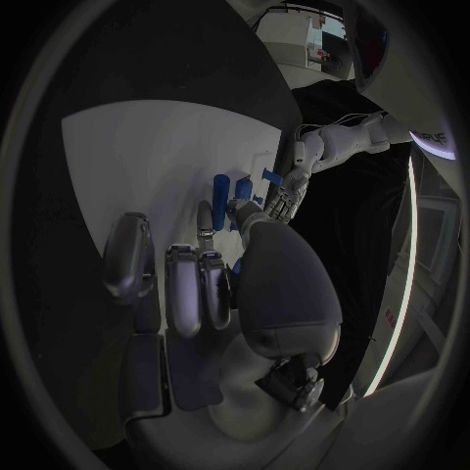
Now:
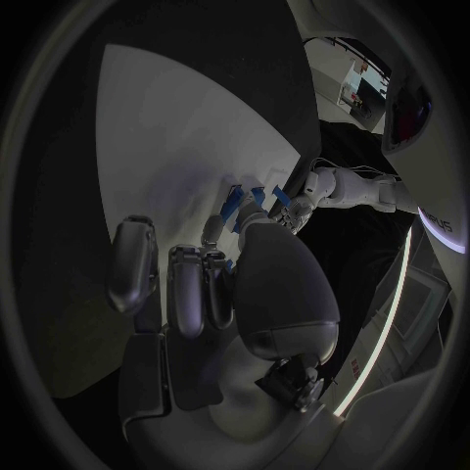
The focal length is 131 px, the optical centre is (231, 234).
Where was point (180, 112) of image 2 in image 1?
[147, 142]
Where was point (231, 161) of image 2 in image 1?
[210, 164]
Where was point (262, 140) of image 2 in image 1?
[236, 132]
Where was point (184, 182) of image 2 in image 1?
[170, 202]
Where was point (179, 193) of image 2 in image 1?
[168, 213]
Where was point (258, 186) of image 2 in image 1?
[244, 176]
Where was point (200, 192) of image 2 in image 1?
[188, 205]
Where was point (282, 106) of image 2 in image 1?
[245, 91]
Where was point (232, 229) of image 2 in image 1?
[229, 228]
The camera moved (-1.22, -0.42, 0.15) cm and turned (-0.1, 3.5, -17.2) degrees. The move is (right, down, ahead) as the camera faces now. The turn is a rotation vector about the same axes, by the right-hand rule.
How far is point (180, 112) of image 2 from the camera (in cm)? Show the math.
Match in image 1: (147, 142)
Lens distortion: too large to triangulate
Estimated depth ≈ 6.6 cm
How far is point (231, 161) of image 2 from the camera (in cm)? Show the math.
Match in image 1: (210, 164)
Lens distortion: too large to triangulate
Estimated depth ≈ 13.1 cm
